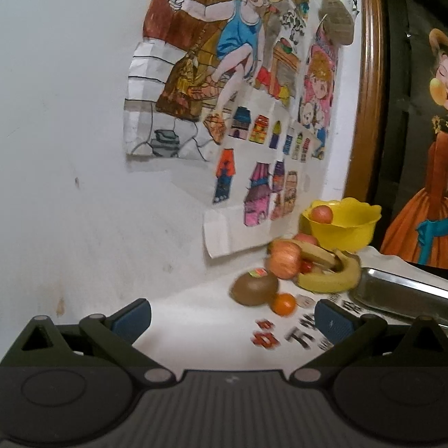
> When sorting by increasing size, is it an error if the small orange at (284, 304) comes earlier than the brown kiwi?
No.
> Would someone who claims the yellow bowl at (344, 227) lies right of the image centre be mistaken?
No.
